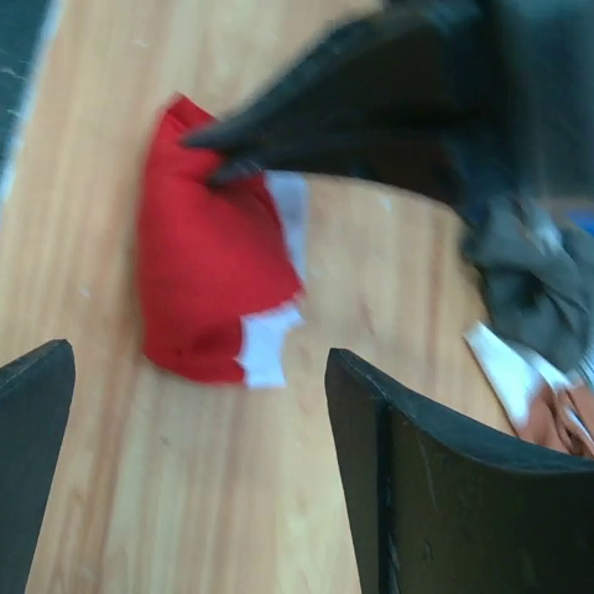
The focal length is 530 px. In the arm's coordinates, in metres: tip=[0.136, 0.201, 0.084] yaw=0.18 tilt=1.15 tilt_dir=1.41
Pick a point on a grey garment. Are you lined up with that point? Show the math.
Grey garment: at (542, 285)
Where the gripper would land if it went straight down: (92, 364)
Offset right in the picture ≈ 0.289 m
Offset up in the picture ≈ 0.053 m
Picture right, in the arm's axes = (cos(yaw), sin(yaw)) = (cos(0.18), sin(0.18)) = (0.984, 0.179)
Picture up, in the arm's axes = (-sin(yaw), cos(yaw)) = (-0.179, 0.984)
Move = offset right * picture right + offset up * picture up = 0.289 * (0.984, 0.179) + 0.053 * (-0.179, 0.984) = (0.275, 0.104) m
Target = tip + move = (0.136, 0.201) + (0.275, 0.104) = (0.411, 0.305) m
Distance to move = sqrt(0.275^2 + 0.104^2) = 0.294 m
Lined up (within 0.02 m)? 0.294 >= 0.02, so no
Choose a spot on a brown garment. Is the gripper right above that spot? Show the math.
Brown garment: at (593, 438)
Where the gripper would land if it went straight down: (92, 364)
Offset right in the picture ≈ 0.370 m
Offset up in the picture ≈ -0.051 m
Picture right, in the arm's axes = (cos(yaw), sin(yaw)) = (cos(0.18), sin(0.18)) = (0.984, 0.179)
Picture up, in the arm's axes = (-sin(yaw), cos(yaw)) = (-0.179, 0.984)
Move = offset right * picture right + offset up * picture up = 0.370 * (0.984, 0.179) + (-0.051) * (-0.179, 0.984) = (0.373, 0.016) m
Target = tip + move = (0.136, 0.201) + (0.373, 0.016) = (0.509, 0.217) m
Distance to move = sqrt(0.373^2 + 0.016^2) = 0.373 m
Lined up (within 0.02 m)? 0.373 >= 0.02, so no
